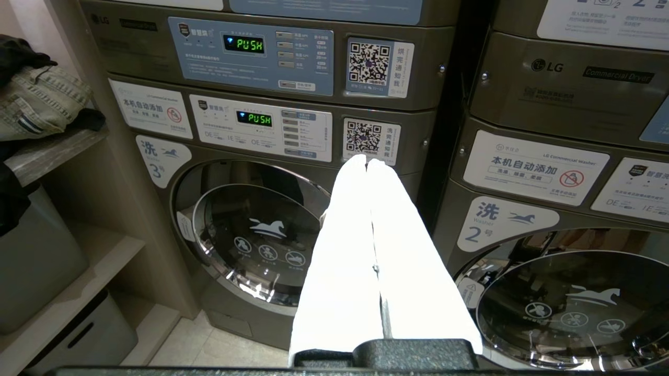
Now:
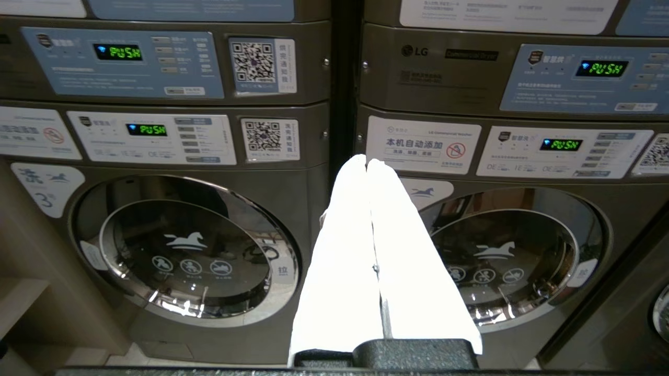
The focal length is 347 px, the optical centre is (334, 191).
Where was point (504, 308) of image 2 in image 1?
[593, 358]
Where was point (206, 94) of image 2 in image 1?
[316, 90]
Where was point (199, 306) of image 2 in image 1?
[270, 291]
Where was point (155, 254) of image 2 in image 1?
[236, 234]
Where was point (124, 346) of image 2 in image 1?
[194, 311]
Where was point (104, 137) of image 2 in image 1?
[216, 121]
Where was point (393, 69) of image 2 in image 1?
[517, 84]
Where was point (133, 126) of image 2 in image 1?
[242, 114]
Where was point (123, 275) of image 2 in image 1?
[207, 251]
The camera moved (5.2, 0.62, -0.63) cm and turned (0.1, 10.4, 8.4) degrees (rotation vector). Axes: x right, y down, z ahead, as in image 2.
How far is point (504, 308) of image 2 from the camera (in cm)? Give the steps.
Same point in image 1: (593, 358)
Lens distortion: small
Corrected for the turn = (593, 358) rotated by (-0.1, -10.4, -8.4) degrees = (524, 309)
Shift in x = 524 - 504 = 20 px
Pixels from centre = 524 - 334 = 190 px
Depth = (focal length * move right - pixels from centre * move ahead) / shift = (347 * 5.2 - 190 * (-0.63)) / 20 = (1804.4 - (-119.7)) / 20 = 1924.1 / 20 = 96.2 cm
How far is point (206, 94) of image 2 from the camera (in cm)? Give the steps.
Same point in image 1: (316, 90)
Lens distortion: small
Corrected for the turn = (316, 90) rotated by (-0.1, -10.4, -8.4) degrees = (237, 96)
Shift in x = 237 - 206 = 31 px
Pixels from centre = 237 - 334 = -97 px
Depth = (focal length * move right - pixels from centre * move ahead) / shift = (347 * 5.2 - (-97) * (-0.63)) / 31 = (1804.4 - 61.11) / 31 = 1743.29 / 31 = 56.2 cm
